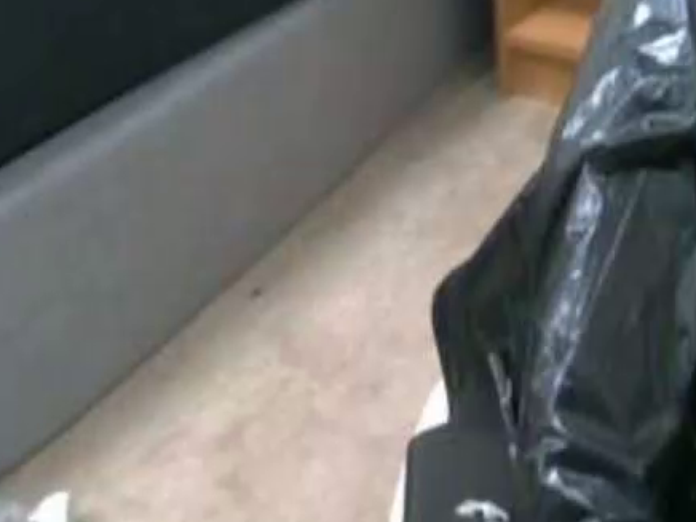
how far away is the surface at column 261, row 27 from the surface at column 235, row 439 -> Around 0.310 m.
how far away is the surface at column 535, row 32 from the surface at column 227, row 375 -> Around 0.523 m.
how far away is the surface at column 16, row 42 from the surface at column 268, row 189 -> Around 0.278 m.
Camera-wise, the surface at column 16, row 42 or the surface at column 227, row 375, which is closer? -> The surface at column 16, row 42.
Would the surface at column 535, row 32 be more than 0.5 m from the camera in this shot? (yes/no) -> Yes.
